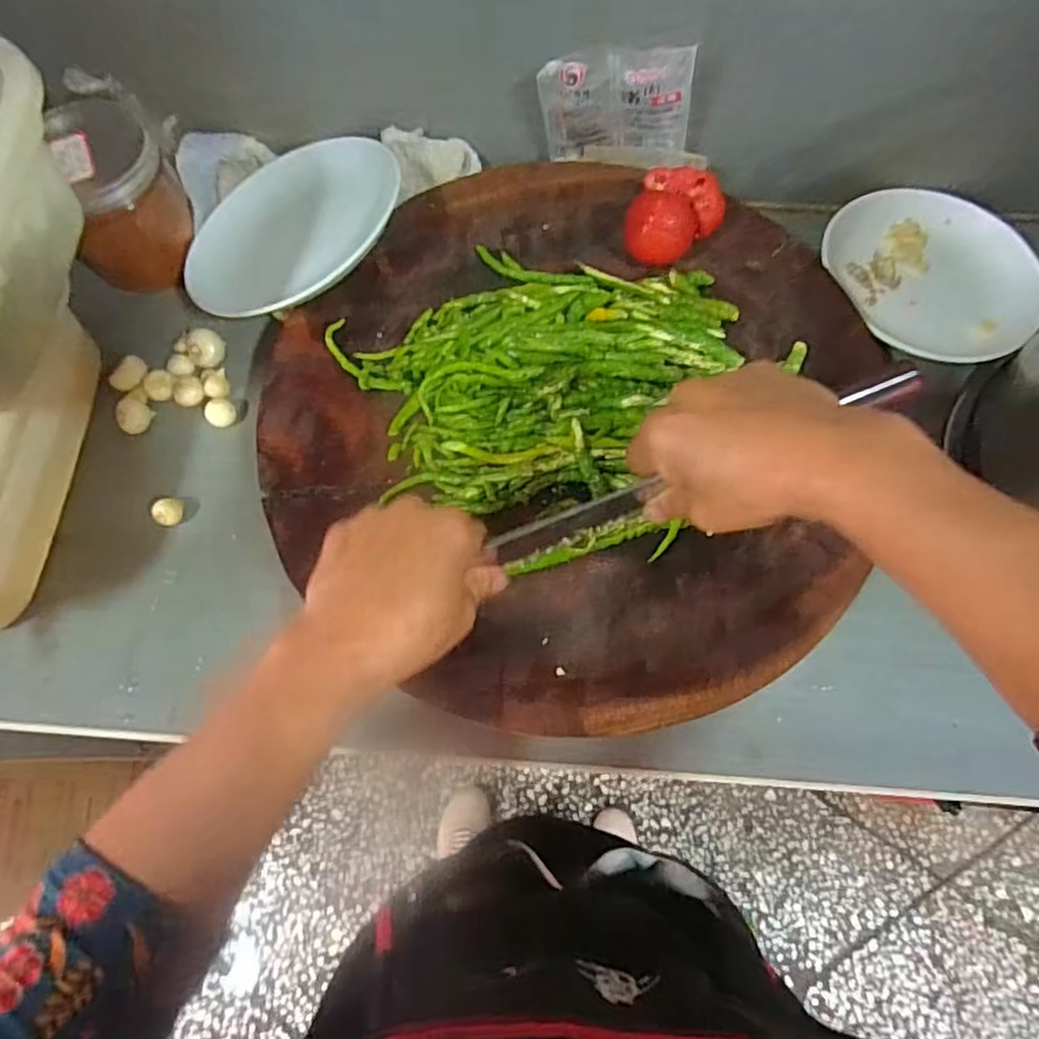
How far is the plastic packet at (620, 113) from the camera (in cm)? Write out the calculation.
Opposite edges: (539, 103), (691, 103)
Physical span ≈ 11.0 cm
Span in pixels = 691 - 539 = 152 px
Focal length ≈ 650 px
Depth = focal length · physical span / span in pixels = 650 · 11.0 / 152 = 47.0 cm
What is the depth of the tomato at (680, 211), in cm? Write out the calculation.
Opposite edges: (623, 219), (724, 218)
Physical span ≈ 7.3 cm
Span in pixels = √((724 - 623)² + (219 - 218)²) = 101 px
Depth = focal length · physical span / span in pixels = 650 · 7.3 / 101 = 47.0 cm
